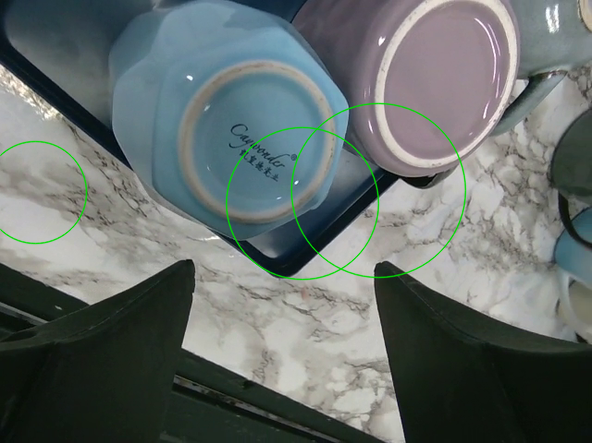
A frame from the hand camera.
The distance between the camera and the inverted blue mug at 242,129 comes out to ninety-nine millimetres.
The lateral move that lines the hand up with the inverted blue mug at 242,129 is nine millimetres left.
